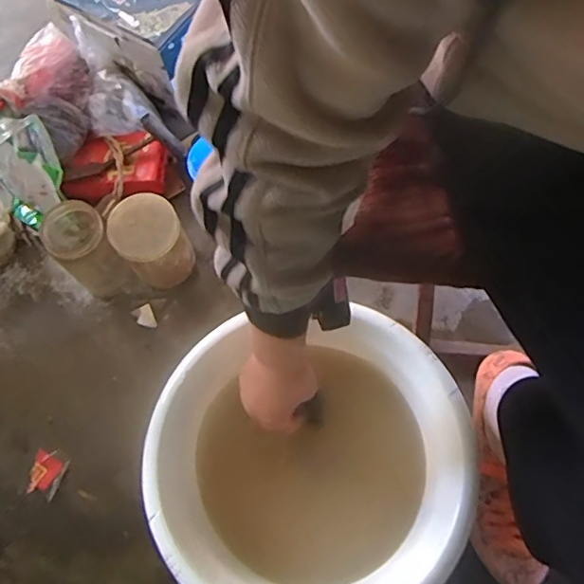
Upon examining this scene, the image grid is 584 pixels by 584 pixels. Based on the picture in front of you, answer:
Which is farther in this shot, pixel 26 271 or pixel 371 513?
pixel 26 271

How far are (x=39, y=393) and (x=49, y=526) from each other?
16.1 cm

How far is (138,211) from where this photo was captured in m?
0.65

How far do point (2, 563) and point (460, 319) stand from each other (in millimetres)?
614

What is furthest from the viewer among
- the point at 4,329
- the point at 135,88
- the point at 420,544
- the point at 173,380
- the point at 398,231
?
the point at 135,88

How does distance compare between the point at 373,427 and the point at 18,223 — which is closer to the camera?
the point at 373,427

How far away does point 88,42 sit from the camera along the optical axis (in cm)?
79.3

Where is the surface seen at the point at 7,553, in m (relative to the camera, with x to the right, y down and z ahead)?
(-0.317, 0.291, 0.598)

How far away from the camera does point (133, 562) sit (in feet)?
1.96

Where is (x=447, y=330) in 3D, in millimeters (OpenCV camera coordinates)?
(203, 50, 703)

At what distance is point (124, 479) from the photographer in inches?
25.05

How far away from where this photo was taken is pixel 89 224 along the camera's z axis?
718 mm

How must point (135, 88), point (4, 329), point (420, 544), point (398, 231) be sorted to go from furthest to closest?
point (135, 88) → point (4, 329) → point (420, 544) → point (398, 231)

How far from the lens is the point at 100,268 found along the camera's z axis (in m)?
0.67

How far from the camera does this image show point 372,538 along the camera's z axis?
1.930 ft

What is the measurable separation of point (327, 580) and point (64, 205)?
1.695ft

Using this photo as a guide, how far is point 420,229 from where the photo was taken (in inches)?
17.14

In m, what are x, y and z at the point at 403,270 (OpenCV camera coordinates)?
(0.087, -0.017, 0.418)

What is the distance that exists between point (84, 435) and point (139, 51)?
0.52 meters

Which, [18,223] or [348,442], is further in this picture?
[18,223]

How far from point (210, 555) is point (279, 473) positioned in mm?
162

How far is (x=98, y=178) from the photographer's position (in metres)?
0.76

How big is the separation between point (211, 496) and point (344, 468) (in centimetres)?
16.1
